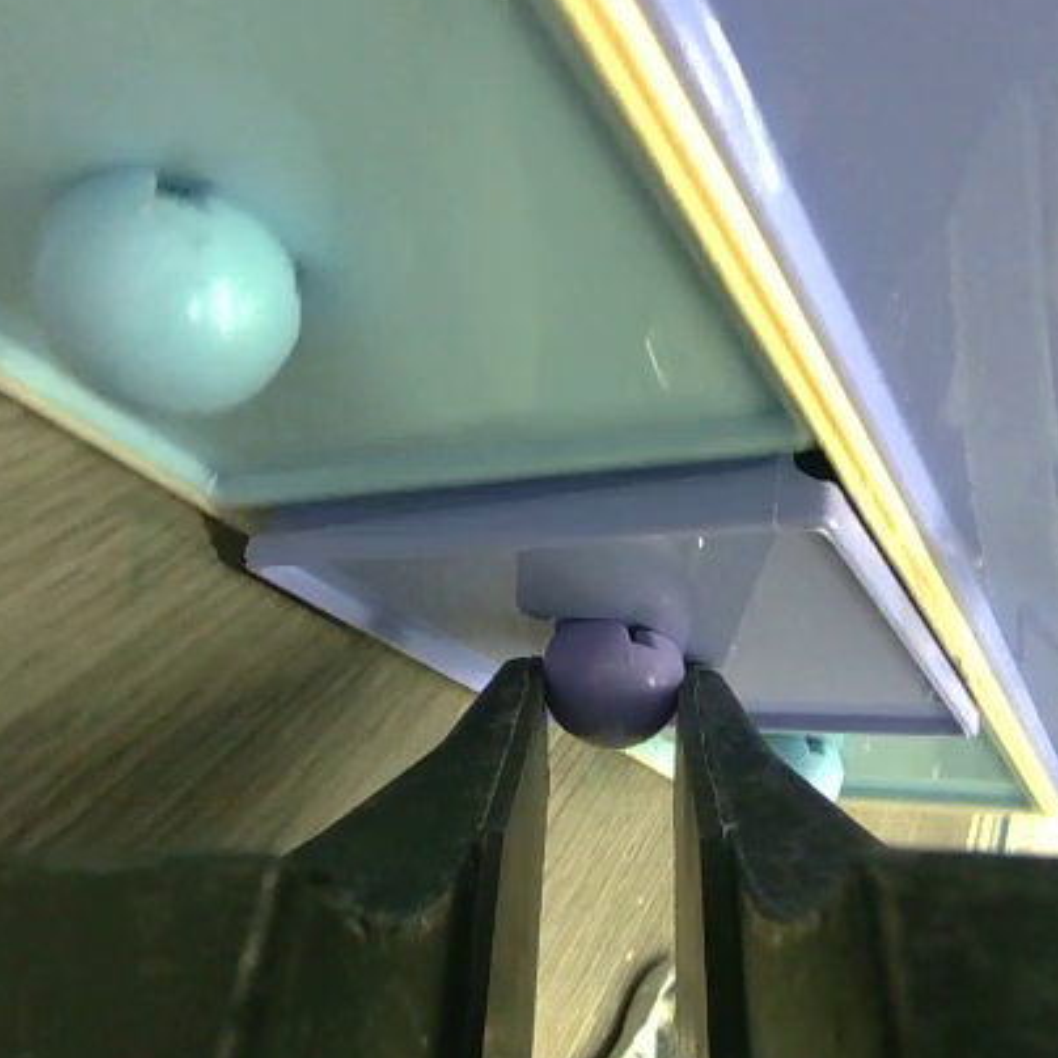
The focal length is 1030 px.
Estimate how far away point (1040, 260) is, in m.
0.07
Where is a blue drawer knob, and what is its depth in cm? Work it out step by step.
Position in the image: (171, 297)
Edges: (129, 403), (201, 190)
Apparent size = √((201 - 129)² + (403 - 190)²) = 225 px
Actual size ≈ 1.7 cm
Depth = focal length × actual size / apparent size = 1030 × 1.7 / 225 = 7.8 cm
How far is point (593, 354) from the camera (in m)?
0.08
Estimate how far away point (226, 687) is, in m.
0.13
